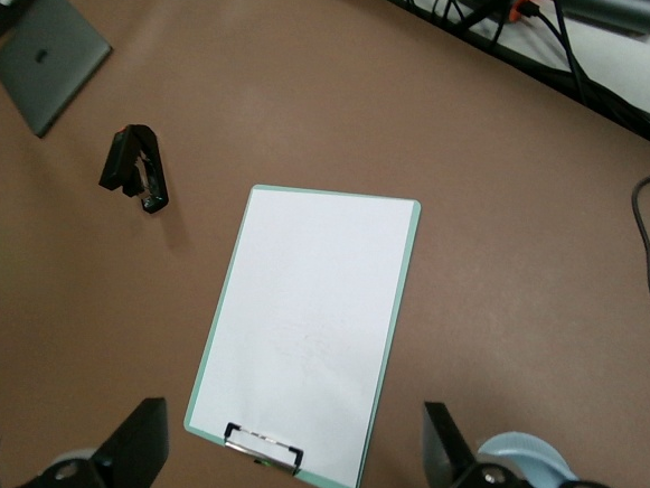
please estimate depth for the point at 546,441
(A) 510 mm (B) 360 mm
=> (B) 360 mm
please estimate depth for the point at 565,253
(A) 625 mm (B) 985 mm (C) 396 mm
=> (C) 396 mm
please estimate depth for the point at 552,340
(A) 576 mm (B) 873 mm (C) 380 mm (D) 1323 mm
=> (C) 380 mm
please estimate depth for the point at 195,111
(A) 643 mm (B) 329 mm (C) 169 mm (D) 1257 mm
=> (A) 643 mm
